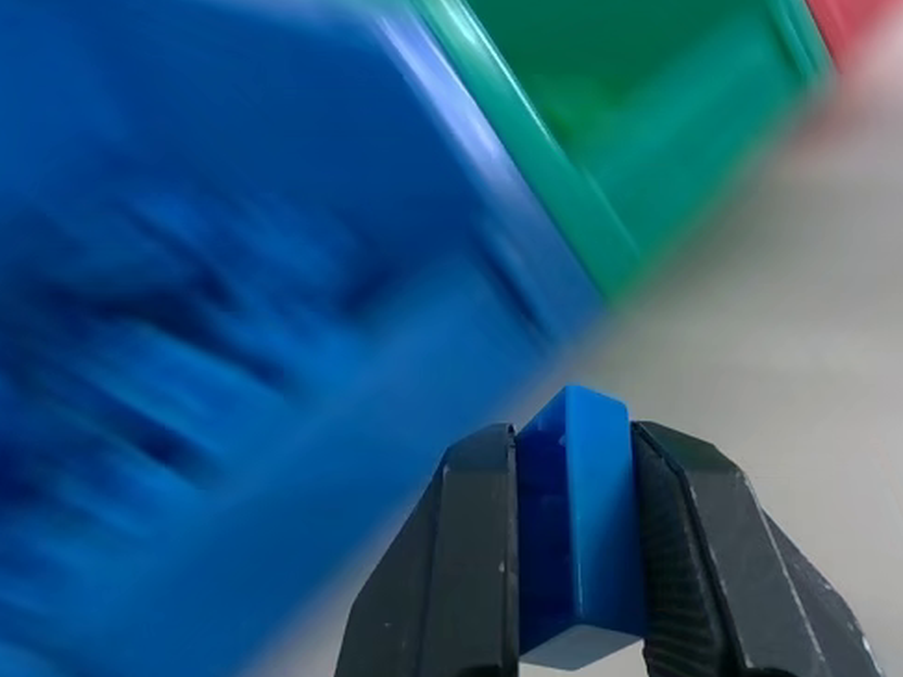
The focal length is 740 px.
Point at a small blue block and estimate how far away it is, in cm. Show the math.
Pixel: (573, 522)
Endpoints: (577, 386), (583, 666)
Size in the image = √((583 - 577)² + (666 - 386)²) = 280 px
Physical size ≈ 3.3 cm
Depth = focal length × physical size / size in the image = 740 × 3.3 / 280 = 8.7 cm
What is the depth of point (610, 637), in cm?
7.7
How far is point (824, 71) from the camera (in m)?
0.209
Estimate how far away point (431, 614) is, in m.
0.063
